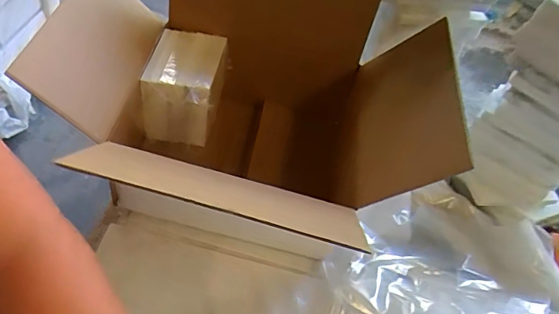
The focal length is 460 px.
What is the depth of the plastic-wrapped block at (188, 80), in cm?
56.7
